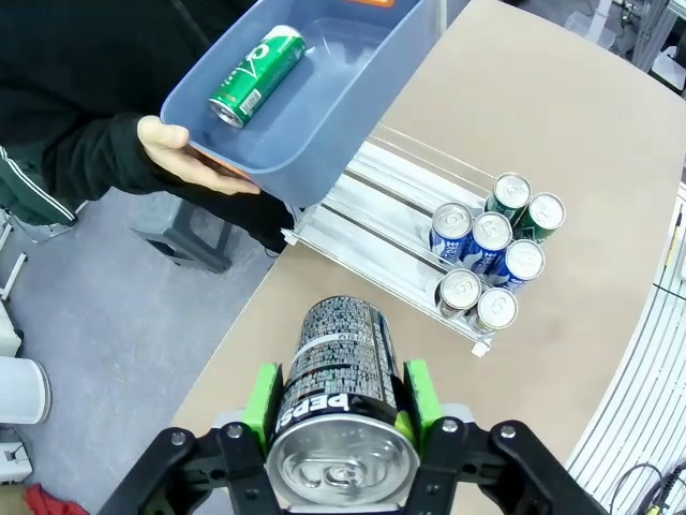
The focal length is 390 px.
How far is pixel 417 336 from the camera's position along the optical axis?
0.59 m

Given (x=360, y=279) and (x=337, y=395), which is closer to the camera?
(x=337, y=395)

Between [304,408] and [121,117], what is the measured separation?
46.4 cm

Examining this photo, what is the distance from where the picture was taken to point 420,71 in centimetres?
71.5

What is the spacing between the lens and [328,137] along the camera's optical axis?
33.2 cm

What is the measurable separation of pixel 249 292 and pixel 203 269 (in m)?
0.26

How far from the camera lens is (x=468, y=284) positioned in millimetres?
472

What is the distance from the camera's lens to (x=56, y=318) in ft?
5.86

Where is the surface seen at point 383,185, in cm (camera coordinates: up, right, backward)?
(12.9, 6.7, -66.0)

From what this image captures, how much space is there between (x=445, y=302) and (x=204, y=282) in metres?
1.42

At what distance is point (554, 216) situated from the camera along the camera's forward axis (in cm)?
45.6

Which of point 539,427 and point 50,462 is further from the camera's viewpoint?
point 50,462

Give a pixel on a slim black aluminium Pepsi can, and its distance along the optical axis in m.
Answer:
[340, 348], 0.139 m

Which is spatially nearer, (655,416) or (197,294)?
(655,416)

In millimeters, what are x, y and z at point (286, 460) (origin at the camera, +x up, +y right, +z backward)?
(-62, -18, -107)

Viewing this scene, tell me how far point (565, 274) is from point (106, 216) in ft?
7.19

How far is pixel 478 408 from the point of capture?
21.35 inches

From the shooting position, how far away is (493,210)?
0.51 metres
